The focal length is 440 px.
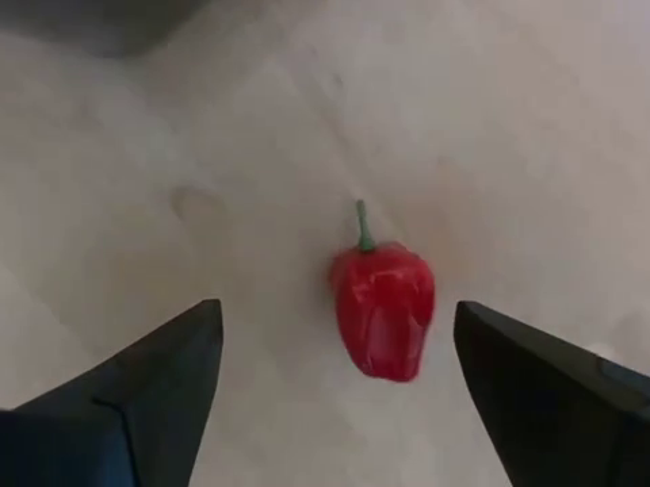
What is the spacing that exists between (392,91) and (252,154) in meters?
0.04

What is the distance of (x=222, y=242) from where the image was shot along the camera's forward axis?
126mm

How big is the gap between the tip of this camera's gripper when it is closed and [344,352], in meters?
0.03

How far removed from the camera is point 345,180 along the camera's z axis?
0.415ft

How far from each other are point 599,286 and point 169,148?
13.9cm

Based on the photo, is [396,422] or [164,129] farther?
[396,422]

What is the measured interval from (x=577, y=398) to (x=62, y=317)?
0.13 m

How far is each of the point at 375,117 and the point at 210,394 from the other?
84mm

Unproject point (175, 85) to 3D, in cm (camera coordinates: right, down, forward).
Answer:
(-4.0, -4.2, 11.5)

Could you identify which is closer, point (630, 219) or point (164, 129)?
point (164, 129)

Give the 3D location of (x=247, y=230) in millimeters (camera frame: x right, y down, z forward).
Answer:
(-23, -4, 126)

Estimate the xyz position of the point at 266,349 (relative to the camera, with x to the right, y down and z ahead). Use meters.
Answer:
(-0.019, 0.033, 0.136)

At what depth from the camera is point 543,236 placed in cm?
13.8

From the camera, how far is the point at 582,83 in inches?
5.06

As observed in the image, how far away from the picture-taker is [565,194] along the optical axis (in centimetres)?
13.6

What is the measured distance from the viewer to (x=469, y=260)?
0.449ft

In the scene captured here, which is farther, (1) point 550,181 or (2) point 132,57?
(1) point 550,181

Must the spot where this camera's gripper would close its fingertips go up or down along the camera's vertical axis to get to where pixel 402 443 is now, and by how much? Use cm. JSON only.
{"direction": "down", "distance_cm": 4.8}

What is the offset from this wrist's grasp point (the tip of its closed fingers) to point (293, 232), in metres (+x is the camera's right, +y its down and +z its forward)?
(-0.014, -0.023, 0.019)

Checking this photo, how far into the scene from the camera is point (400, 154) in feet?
0.42

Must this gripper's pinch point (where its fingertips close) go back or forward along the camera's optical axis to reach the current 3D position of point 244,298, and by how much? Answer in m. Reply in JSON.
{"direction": "forward", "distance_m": 0.022}

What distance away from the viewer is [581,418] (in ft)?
0.22

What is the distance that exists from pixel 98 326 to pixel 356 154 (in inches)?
3.63

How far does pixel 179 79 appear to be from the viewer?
11.5 centimetres
